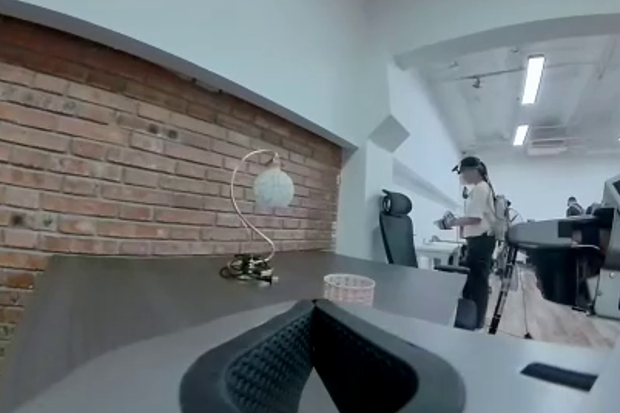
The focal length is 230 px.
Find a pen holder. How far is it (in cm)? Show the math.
Pixel: (349, 288)
Edge pixels: (322, 287), (373, 290)
Span in pixels = √((373 - 322)² + (290 - 287)²) = 51 px
Real span ≈ 8.3 cm
Depth = focal length · real span / span in pixels = 230 · 8.3 / 51 = 37.4 cm
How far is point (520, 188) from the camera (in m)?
4.59
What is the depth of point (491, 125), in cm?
438.0
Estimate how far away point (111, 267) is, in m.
0.52
